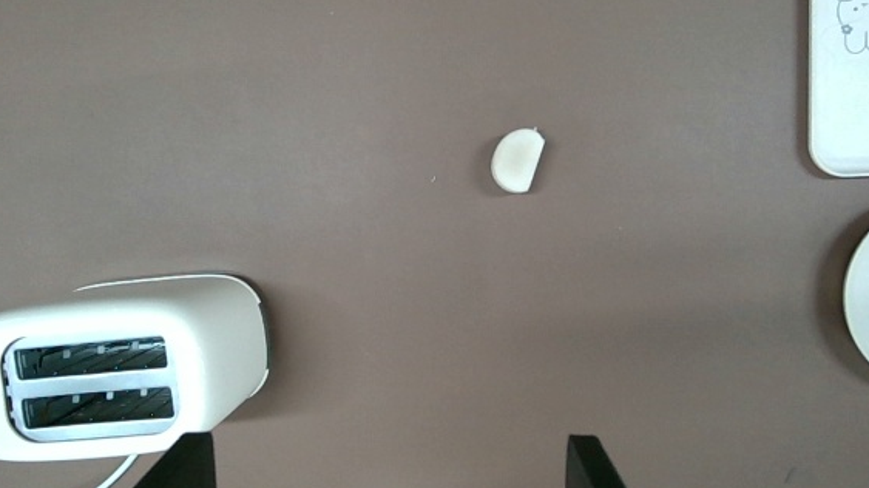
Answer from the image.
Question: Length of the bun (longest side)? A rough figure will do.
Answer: I'd put the bun at 6 centimetres.

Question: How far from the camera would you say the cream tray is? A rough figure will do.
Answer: It's 58 centimetres away.

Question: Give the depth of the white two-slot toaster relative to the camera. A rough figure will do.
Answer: It's 52 centimetres away.

